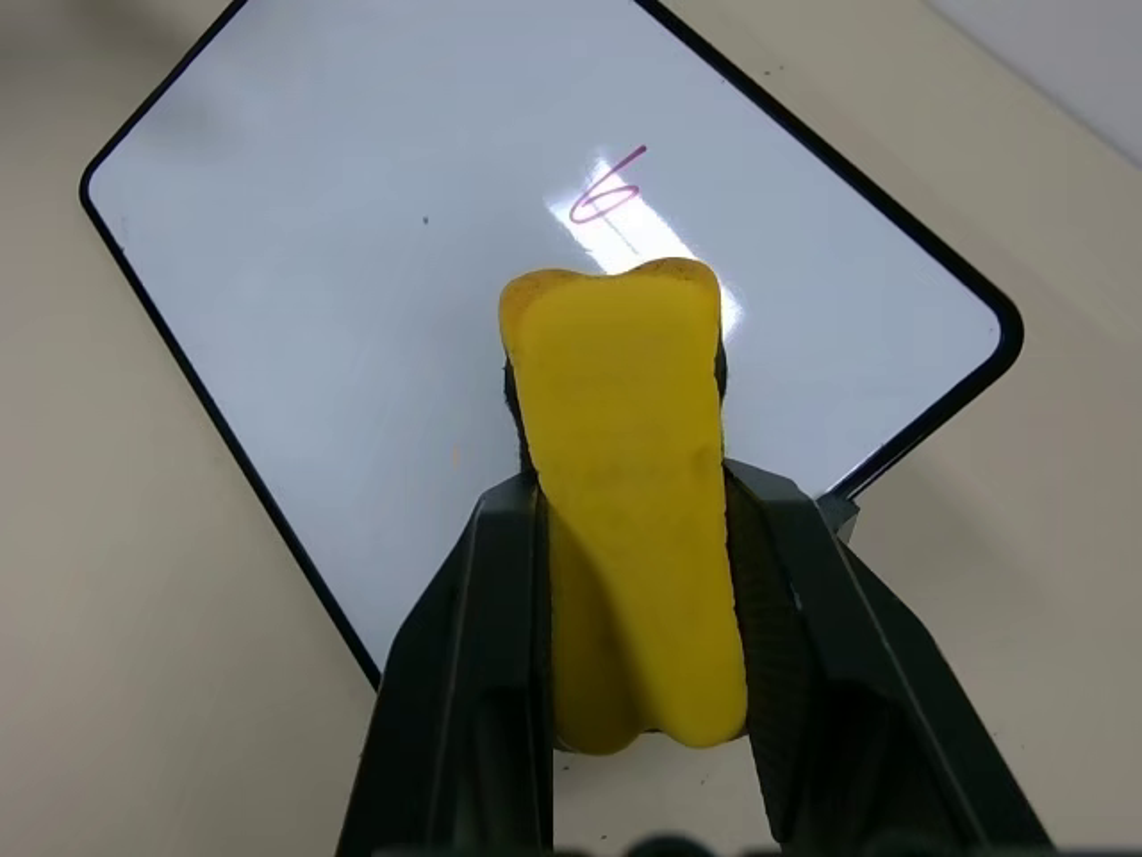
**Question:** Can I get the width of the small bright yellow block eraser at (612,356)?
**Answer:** approximately 2.2 cm

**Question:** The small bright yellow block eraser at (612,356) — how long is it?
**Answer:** approximately 5.7 cm

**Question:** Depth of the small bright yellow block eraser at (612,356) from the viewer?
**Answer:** approximately 9.1 cm

